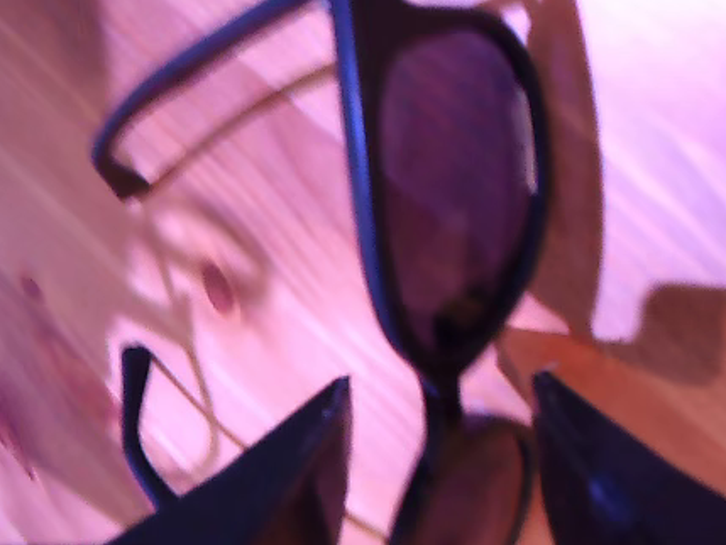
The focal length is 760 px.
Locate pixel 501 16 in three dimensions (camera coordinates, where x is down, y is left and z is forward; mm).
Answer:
(-46, -25, 135)

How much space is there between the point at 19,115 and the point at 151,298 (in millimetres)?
73

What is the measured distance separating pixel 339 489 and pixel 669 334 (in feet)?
0.21

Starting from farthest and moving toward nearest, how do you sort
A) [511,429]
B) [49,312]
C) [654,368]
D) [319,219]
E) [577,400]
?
[49,312]
[319,219]
[511,429]
[654,368]
[577,400]

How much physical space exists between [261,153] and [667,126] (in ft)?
0.32

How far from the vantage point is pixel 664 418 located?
0.469ft

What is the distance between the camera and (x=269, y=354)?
8.30 inches

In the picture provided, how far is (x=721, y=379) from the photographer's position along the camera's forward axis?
0.13 metres

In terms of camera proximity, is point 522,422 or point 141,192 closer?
point 522,422

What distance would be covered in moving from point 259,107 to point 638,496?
127 millimetres

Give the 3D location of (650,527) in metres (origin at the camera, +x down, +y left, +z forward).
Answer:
(0.027, -0.031, 0.082)

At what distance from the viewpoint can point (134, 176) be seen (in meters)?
0.22

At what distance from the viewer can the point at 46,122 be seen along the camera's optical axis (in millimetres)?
241

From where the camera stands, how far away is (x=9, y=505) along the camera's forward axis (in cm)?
36.4

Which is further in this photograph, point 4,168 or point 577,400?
point 4,168

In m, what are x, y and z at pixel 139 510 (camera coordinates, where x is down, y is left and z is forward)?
(0.085, 0.080, 0.287)

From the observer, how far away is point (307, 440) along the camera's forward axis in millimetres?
108

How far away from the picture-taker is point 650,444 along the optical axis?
0.482ft

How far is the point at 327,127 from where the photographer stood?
0.17 meters

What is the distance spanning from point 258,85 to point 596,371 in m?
0.10

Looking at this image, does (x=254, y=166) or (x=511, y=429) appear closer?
(x=511, y=429)

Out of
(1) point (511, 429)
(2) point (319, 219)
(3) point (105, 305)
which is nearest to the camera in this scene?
(1) point (511, 429)

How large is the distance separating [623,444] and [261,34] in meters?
0.12
